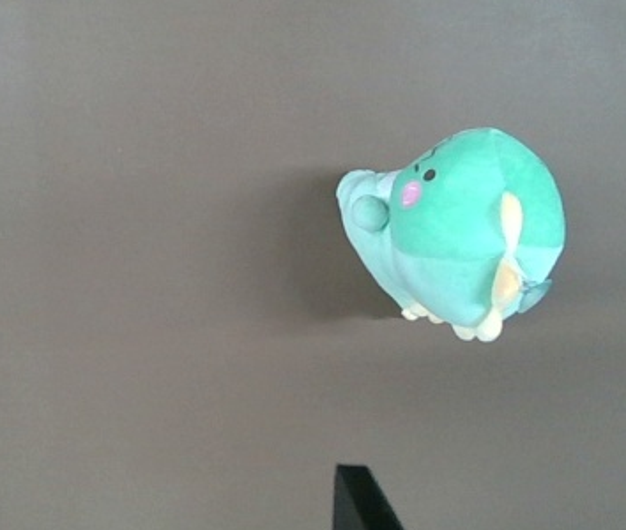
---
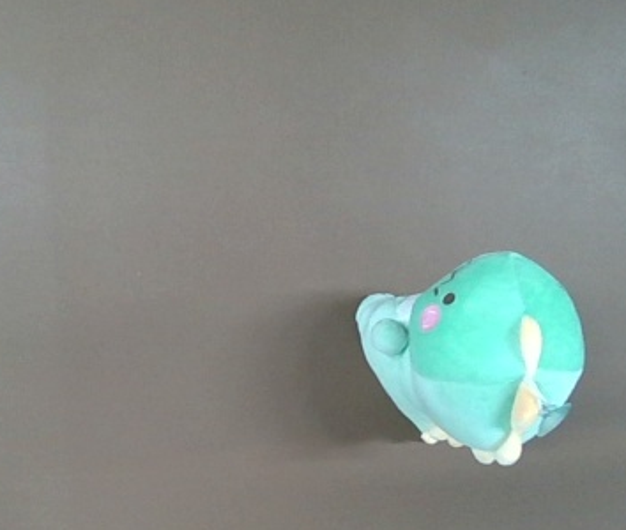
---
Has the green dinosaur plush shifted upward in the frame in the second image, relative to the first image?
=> no
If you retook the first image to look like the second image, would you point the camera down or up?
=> up
